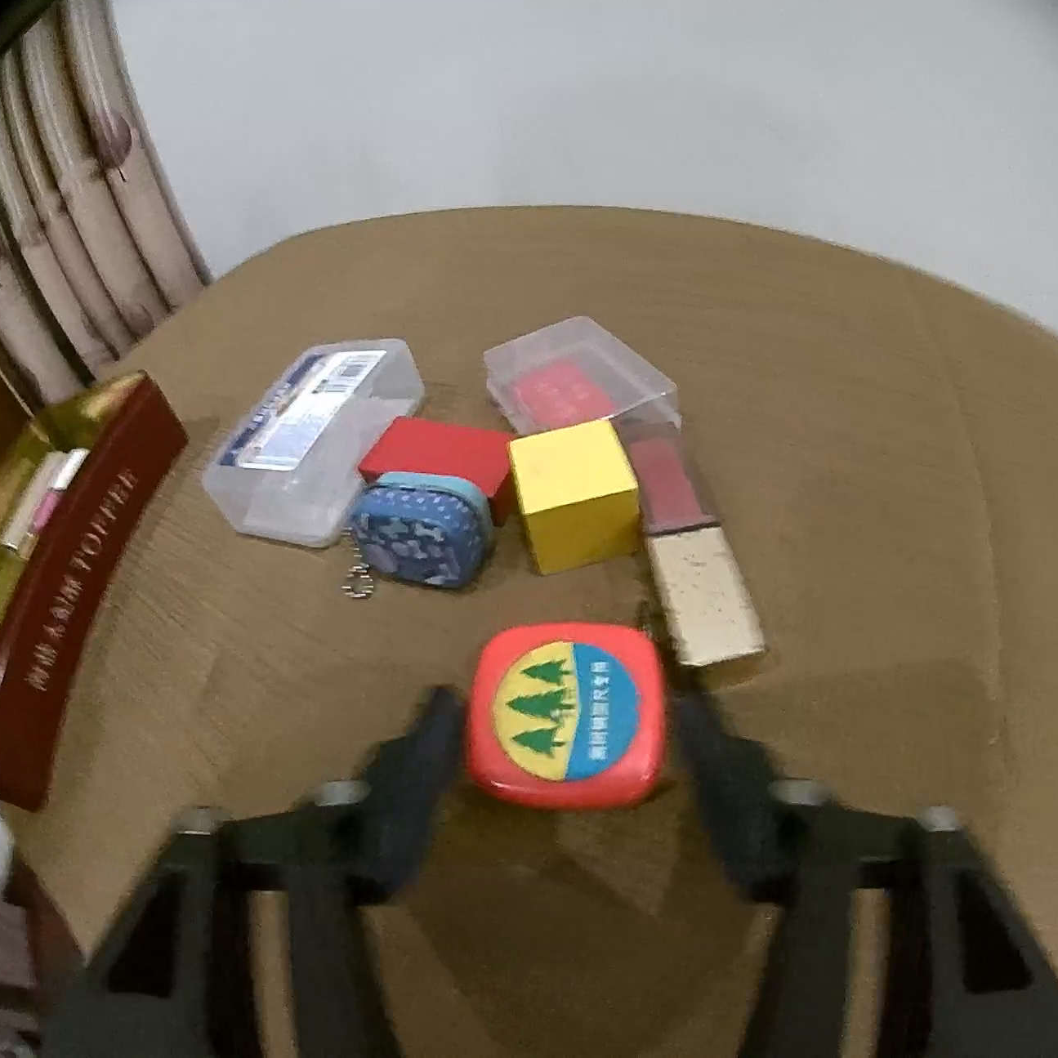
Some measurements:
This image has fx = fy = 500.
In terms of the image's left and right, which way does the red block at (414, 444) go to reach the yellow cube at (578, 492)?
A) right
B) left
A) right
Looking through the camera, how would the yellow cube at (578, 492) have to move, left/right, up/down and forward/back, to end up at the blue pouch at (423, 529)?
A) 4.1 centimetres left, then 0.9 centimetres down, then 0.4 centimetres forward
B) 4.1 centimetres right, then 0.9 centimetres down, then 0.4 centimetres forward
A) 4.1 centimetres left, then 0.9 centimetres down, then 0.4 centimetres forward
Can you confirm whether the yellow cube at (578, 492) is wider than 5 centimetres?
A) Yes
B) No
B) No
